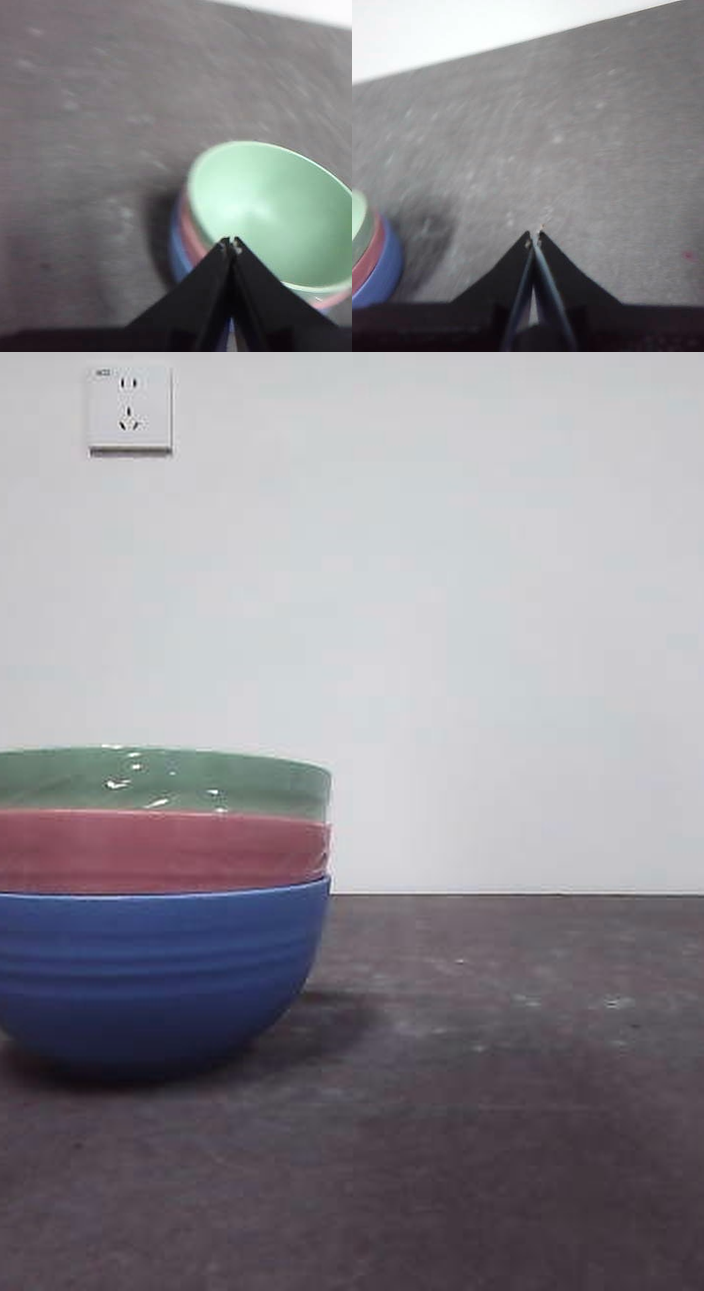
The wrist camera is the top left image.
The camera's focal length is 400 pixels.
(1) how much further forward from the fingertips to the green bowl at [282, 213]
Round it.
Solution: Around 9 inches.
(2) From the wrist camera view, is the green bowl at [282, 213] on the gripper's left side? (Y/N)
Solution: N.
